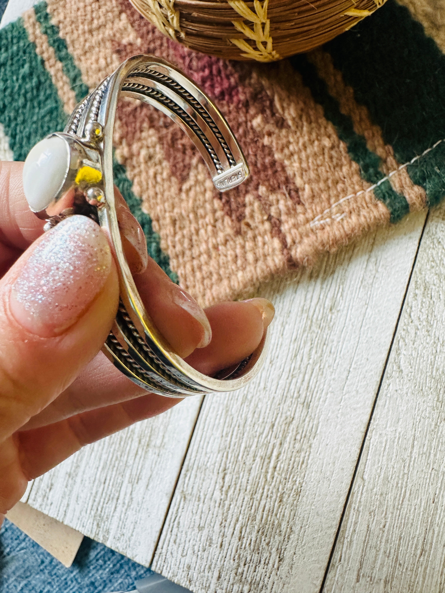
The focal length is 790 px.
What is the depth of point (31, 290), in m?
0.125
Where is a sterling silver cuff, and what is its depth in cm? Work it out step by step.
Pixel: (99, 204)
Opposite edges: (121, 64), (166, 394)
Apparent size = √((166 − 121)² + (394 − 64)²) = 333 px
Real size ≈ 5.8 cm
Distance = focal length × real size / apparent size = 790 × 5.8 / 333 = 13.8 cm
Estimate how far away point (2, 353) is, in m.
0.127
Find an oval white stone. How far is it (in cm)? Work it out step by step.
Pixel: (45, 171)
Opposite edges: (33, 210), (56, 136)
Apparent size = √((56 − 33)² + (210 − 136)²) = 77 px
Real size ≈ 1.3 cm
Distance = focal length × real size / apparent size = 790 × 1.3 / 77 = 13.3 cm
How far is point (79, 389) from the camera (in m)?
0.174
